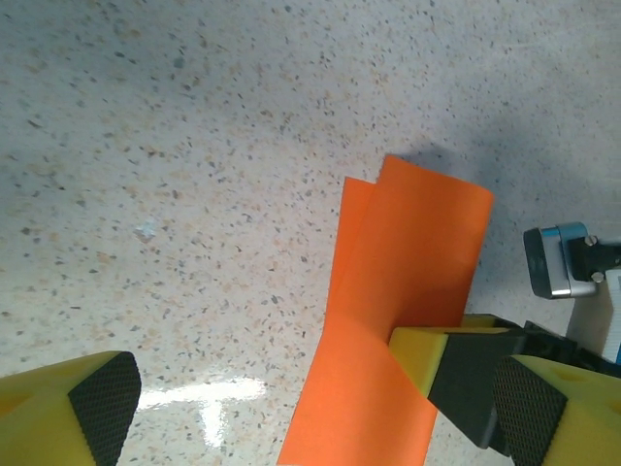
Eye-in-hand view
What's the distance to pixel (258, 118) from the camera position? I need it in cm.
17.9 centimetres

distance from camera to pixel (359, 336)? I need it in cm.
22.2 centimetres

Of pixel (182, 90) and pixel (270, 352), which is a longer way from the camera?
Pixel (270, 352)

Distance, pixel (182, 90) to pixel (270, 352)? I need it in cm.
13.4 centimetres

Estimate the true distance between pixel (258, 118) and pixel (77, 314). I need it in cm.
11.3 centimetres

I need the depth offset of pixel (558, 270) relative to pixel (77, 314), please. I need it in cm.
5.8 centimetres

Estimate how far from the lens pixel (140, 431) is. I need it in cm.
16.5 centimetres

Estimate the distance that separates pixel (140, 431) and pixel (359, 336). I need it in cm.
12.1 centimetres

